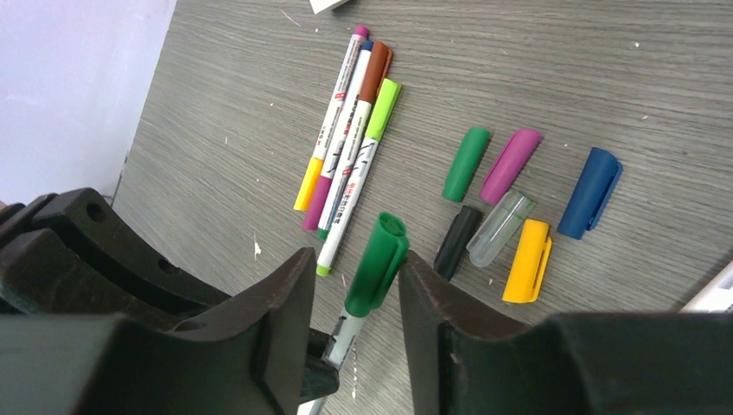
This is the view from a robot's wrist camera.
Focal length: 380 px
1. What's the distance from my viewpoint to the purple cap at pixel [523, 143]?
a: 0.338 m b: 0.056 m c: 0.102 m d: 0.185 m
d
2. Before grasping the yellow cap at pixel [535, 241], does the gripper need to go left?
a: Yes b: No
b
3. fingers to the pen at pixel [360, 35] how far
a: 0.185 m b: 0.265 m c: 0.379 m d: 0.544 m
a
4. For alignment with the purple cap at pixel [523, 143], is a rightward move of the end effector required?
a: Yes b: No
a
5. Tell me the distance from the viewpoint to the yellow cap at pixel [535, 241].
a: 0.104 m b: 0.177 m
b
